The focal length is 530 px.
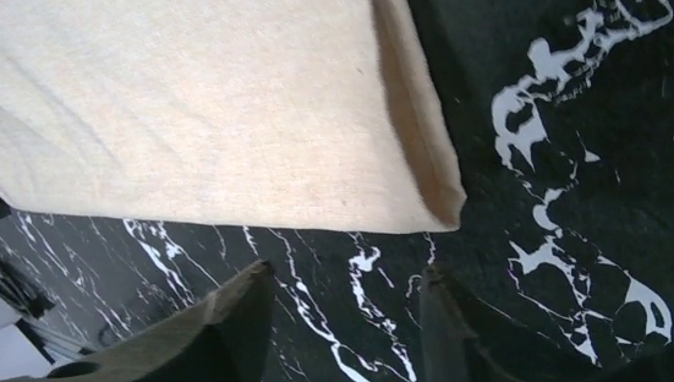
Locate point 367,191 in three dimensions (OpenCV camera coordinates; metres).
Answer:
(0.012, 0.000, 0.201)

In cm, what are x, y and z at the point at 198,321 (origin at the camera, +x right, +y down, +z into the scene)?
(-2.6, 2.4, 10.0)

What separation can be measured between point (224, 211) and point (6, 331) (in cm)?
74.5

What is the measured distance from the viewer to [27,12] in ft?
0.896

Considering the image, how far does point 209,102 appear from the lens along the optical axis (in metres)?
0.231

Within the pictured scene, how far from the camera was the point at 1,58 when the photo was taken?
0.319 m

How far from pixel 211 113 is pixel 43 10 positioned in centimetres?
10.5

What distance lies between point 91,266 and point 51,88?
0.212 metres

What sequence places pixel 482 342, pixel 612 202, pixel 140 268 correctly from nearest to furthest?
pixel 482 342
pixel 612 202
pixel 140 268

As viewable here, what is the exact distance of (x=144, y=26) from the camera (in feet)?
0.742

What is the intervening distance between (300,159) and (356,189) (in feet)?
0.090

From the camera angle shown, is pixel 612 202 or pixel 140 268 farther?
pixel 140 268

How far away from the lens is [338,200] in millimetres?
213

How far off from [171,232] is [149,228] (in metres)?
0.024

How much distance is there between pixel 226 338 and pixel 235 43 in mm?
134

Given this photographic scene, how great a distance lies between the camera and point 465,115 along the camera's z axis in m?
0.162

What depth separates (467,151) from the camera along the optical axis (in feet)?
0.554

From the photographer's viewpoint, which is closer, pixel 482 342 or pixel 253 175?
pixel 482 342

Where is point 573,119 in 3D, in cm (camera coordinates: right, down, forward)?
(6.5, -2.0, 14.2)

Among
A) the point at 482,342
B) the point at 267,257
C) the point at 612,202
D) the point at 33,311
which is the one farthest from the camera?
the point at 33,311

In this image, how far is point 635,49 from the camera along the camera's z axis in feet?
0.405

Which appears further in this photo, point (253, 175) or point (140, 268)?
point (140, 268)

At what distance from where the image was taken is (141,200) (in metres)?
0.322
